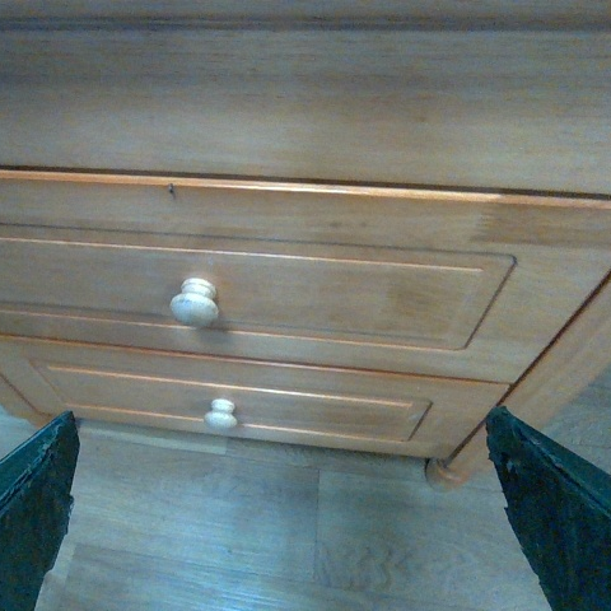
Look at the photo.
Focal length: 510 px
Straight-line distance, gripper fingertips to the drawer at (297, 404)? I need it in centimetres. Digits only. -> 28.0
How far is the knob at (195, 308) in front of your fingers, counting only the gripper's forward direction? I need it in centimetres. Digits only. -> 14.5
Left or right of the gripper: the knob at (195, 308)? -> left
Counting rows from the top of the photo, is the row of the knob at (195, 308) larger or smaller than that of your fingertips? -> smaller
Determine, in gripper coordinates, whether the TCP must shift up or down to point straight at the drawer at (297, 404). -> down
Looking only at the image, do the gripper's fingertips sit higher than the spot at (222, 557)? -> yes
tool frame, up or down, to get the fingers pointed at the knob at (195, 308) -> down
